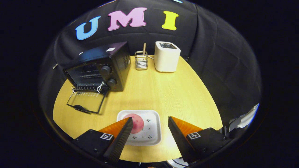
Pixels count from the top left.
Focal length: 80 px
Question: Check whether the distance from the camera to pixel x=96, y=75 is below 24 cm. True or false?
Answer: False

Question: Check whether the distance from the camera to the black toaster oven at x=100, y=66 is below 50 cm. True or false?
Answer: True

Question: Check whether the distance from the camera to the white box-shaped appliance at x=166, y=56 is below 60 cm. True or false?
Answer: True

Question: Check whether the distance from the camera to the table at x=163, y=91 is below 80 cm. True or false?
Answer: True

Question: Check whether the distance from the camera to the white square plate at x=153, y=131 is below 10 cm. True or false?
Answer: False

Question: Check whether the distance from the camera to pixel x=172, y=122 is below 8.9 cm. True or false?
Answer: False

